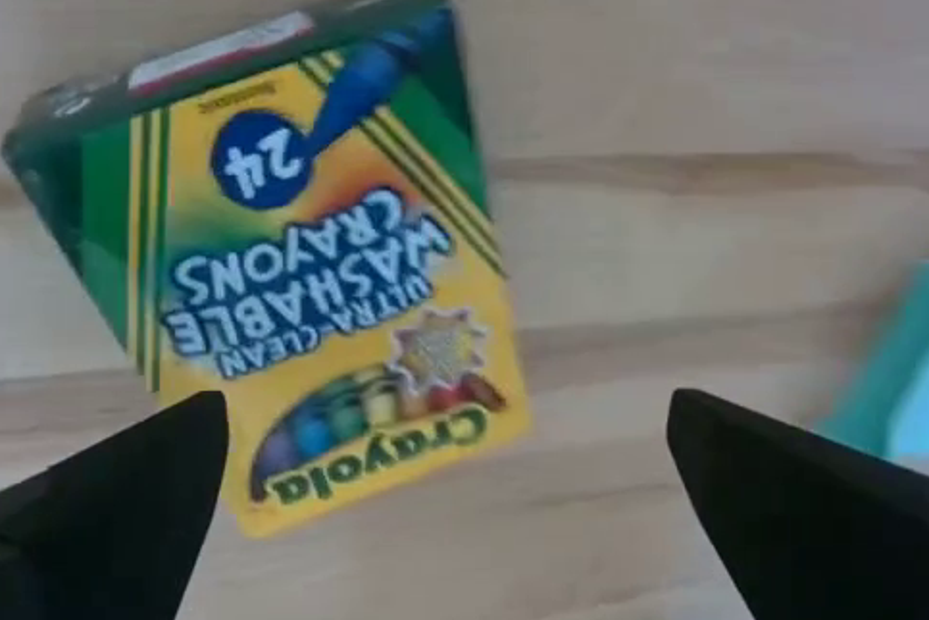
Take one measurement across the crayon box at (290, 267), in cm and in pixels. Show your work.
True size ~ 6.9 cm
Endpoints: (110, 326), (485, 205)
Size in pixels = sqrt((485 - 110)**2 + (326 - 205)**2) = 394 px
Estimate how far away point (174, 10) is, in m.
0.107
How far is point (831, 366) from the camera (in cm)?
20.2
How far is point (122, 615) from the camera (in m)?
0.074
